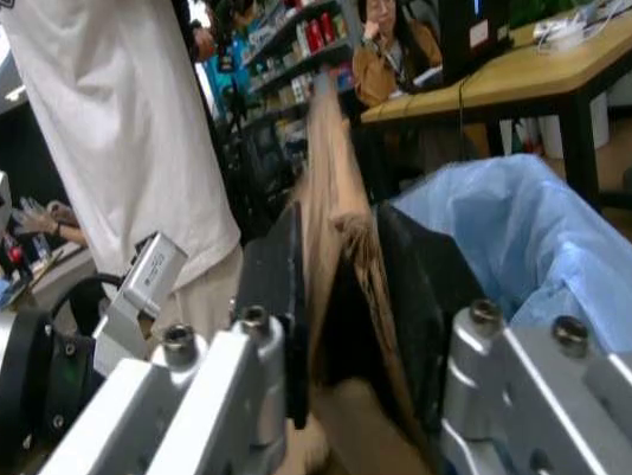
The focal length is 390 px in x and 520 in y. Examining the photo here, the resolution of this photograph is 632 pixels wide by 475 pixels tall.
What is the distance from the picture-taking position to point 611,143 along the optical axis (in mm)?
2282

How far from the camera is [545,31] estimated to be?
131.3 cm

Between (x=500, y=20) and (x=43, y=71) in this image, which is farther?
(x=500, y=20)

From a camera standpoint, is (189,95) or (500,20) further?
(500,20)

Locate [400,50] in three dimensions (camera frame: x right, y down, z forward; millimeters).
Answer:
(410, -682, 1862)

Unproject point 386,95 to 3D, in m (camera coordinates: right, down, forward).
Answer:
(0.321, -0.488, 1.755)

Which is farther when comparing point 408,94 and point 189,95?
point 408,94

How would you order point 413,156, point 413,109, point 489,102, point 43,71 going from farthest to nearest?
point 413,156 → point 413,109 → point 489,102 → point 43,71

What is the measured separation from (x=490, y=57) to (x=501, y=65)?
157 mm

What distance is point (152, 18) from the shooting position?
0.637 m

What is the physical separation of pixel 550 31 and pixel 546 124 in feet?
4.329

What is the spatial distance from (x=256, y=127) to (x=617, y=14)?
273.6 centimetres

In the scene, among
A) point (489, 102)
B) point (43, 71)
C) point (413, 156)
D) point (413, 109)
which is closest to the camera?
point (43, 71)

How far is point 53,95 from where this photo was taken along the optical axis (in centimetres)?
63.4

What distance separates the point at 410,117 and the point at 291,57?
1745 mm

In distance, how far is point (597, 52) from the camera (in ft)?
3.185

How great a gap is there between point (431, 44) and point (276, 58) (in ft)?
5.932

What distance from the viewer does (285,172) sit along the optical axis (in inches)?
114.64

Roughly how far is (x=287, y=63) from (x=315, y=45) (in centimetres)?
59.1

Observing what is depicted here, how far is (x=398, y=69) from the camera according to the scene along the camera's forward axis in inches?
73.29

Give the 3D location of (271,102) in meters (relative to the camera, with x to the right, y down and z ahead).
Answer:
(-0.425, -0.968, 3.629)

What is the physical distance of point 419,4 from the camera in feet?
10.046

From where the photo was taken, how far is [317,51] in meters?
2.534
